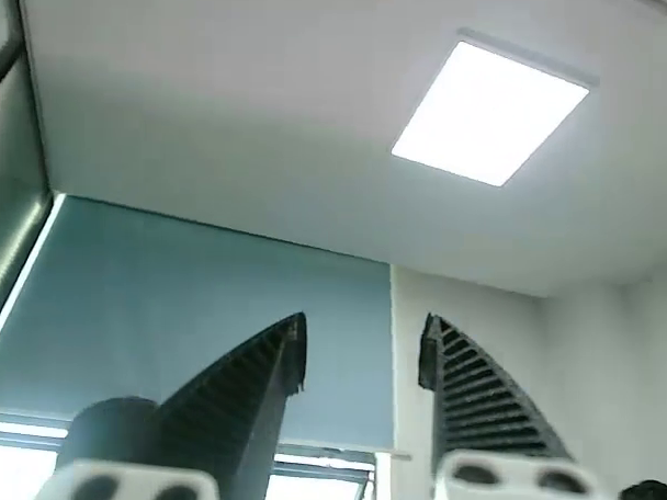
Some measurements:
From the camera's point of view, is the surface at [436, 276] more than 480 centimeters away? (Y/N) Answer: N
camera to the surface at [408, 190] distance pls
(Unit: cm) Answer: It's 211.2 centimeters away.
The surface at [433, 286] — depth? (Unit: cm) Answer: Depth: 269.5 centimeters.
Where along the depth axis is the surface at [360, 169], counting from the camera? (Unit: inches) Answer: About 79.9 inches.
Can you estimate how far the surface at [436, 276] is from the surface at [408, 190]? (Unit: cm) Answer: Just about 77.5 centimeters.
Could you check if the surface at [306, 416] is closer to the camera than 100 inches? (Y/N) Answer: Y
